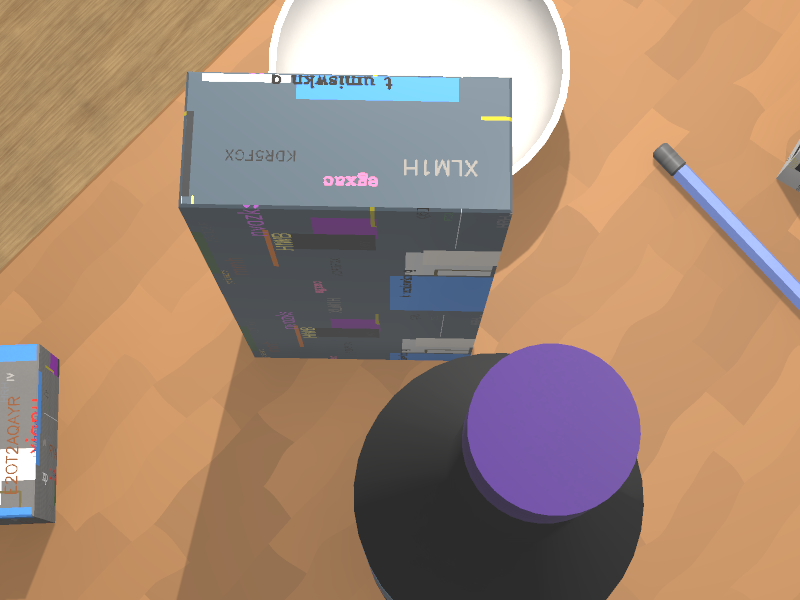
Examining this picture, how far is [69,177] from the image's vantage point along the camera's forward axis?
1.51 metres

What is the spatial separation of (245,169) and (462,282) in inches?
3.77

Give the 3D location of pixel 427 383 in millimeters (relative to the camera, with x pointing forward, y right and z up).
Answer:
(324, 7, -22)

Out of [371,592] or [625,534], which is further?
[371,592]

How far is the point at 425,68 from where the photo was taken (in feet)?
1.82

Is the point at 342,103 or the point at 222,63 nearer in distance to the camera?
the point at 342,103

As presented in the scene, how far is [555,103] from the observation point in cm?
51.7

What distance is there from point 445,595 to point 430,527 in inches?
0.95

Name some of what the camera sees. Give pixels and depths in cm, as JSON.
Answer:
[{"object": "bottle", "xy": [509, 483], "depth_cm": 21.4}]

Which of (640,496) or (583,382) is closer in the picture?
(583,382)

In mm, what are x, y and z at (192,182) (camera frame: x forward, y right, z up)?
(337, -56, 32)

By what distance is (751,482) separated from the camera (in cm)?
51.5

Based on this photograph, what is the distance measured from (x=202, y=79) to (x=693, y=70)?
0.29m

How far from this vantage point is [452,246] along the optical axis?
1.204 feet

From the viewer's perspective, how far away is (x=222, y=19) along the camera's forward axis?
1.56 meters

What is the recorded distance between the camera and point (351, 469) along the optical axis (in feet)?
1.69

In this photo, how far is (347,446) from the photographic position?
51.7 cm

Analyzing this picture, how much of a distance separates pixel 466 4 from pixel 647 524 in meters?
0.24
